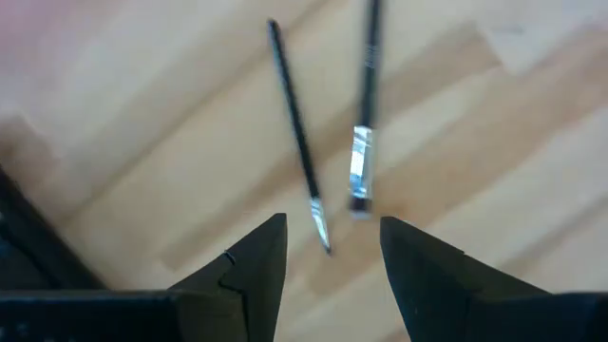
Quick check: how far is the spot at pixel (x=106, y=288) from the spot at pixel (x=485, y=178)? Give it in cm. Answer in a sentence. distance from the spot at pixel (x=106, y=288) to the spot at pixel (x=485, y=178) is roughly 25.3 cm
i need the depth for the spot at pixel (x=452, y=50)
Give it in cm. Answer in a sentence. By my estimate, the spot at pixel (x=452, y=50) is 17.1 cm from the camera.
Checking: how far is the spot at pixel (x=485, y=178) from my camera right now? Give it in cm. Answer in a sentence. The distance between the lens and the spot at pixel (x=485, y=178) is 18.0 cm.
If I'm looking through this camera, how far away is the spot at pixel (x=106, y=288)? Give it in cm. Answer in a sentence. The z-distance from the camera to the spot at pixel (x=106, y=288) is 20.5 cm.
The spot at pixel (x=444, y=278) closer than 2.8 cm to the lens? no
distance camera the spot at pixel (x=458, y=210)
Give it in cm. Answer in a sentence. The range from the camera to the spot at pixel (x=458, y=210) is 18.4 cm.
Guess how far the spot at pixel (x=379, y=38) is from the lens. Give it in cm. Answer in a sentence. The depth of the spot at pixel (x=379, y=38) is 17.2 cm.
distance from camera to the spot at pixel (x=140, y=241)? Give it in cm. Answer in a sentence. Along the camera's viewing axis, the spot at pixel (x=140, y=241) is 19.9 cm out.
